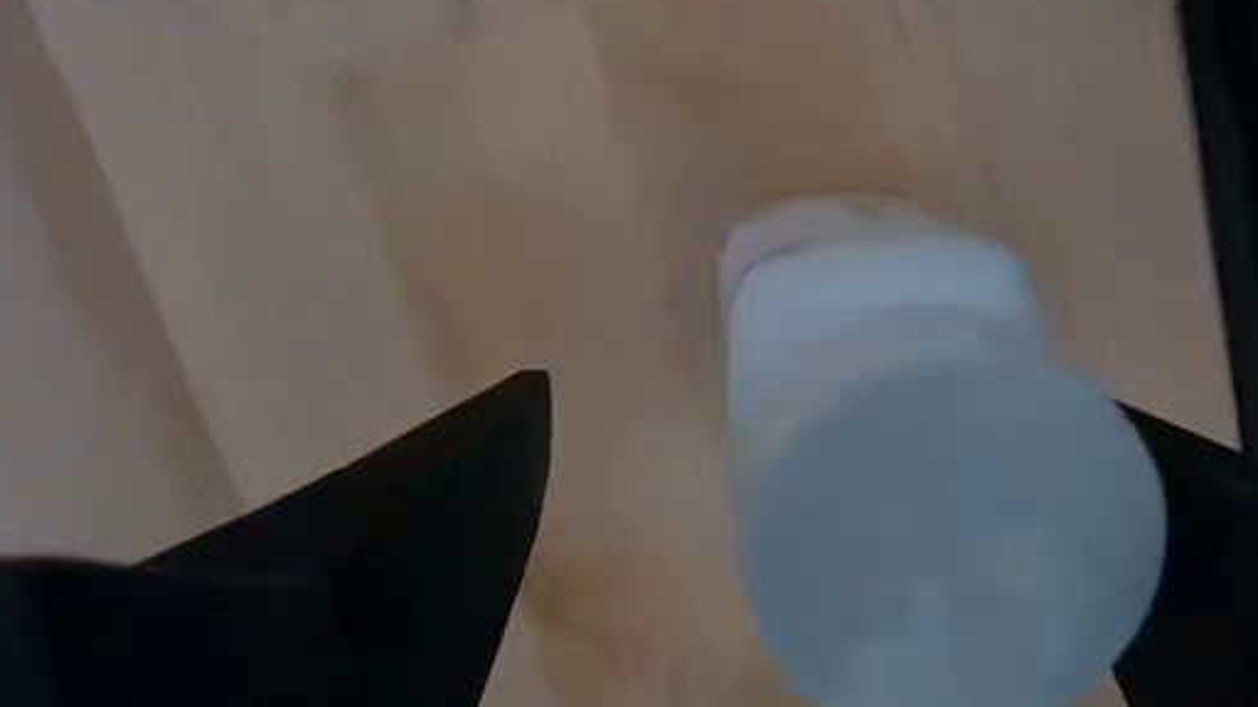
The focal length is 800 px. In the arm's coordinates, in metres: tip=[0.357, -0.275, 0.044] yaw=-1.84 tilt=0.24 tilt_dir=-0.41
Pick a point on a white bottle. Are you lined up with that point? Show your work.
White bottle: at (949, 496)
Spot straight below the gripper: (800, 417)
Gap right in the picture ~ 0.011 m
Gap up in the picture ~ 0.002 m
Picture right, in the arm's axes = (cos(yaw), sin(yaw)) = (cos(-1.84), sin(-1.84)) = (-0.266, -0.964)
Picture up, in the arm's axes = (-sin(yaw), cos(yaw)) = (0.964, -0.266)
Move = gap right * picture right + gap up * picture up = 0.011 * (-0.266, -0.964) + 0.002 * (0.964, -0.266) = (-0.001, -0.011) m
Target = tip + move = (0.357, -0.275) + (-0.001, -0.011) = (0.356, -0.286) m
Distance to move = sqrt((-0.001)**2 + (-0.011)**2) = 0.011 m
Lined up (within 0.02 m)? 0.011 < 0.02, so yes
